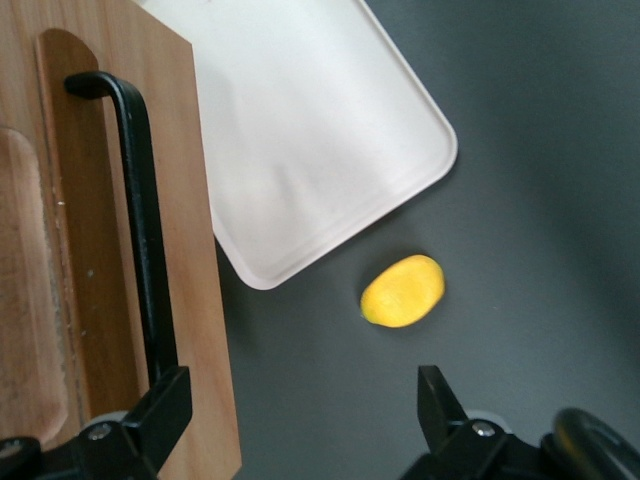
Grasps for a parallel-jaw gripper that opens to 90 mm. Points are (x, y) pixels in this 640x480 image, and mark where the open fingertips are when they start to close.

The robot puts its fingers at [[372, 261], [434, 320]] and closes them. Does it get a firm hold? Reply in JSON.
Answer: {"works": true}

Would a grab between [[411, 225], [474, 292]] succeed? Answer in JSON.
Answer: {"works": false, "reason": "slips"}

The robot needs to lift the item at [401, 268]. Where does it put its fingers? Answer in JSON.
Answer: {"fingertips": [[381, 258], [426, 322]]}

